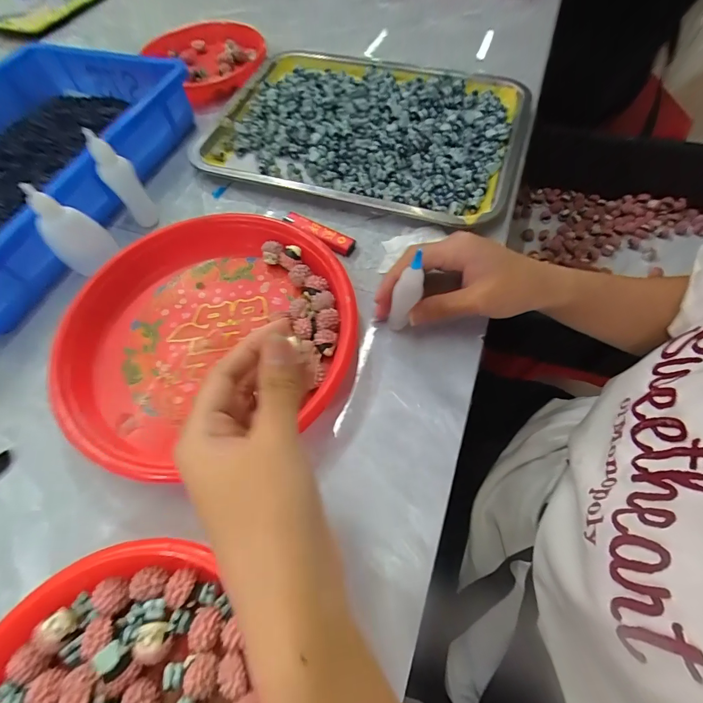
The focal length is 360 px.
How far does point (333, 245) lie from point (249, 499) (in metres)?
0.260

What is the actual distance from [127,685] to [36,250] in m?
0.327

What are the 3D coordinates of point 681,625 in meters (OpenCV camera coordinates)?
(0.136, 0.113, 0.149)

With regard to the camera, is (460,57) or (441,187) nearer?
(441,187)

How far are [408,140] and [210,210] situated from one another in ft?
0.759

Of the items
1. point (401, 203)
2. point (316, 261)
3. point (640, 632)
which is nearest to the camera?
point (640, 632)

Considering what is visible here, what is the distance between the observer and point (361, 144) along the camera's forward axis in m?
0.404

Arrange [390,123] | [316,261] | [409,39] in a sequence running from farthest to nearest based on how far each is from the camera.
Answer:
[409,39] > [390,123] > [316,261]

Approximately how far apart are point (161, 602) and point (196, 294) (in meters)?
0.237

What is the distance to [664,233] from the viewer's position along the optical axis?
658mm

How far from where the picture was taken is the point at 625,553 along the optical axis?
0.183m

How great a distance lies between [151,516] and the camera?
24.8 cm

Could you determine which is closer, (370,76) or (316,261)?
(316,261)

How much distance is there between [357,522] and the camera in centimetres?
23.7

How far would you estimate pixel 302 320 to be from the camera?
0.974ft

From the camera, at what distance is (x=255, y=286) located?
33.5 centimetres

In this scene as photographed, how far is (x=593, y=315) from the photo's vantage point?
294 millimetres

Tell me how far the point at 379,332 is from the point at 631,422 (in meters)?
0.182

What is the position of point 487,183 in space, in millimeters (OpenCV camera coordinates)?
(140, -173, 371)

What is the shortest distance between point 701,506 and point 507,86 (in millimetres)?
494

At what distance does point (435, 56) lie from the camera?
56.8 centimetres

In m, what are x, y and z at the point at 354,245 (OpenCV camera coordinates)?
(0.003, -0.103, 0.349)
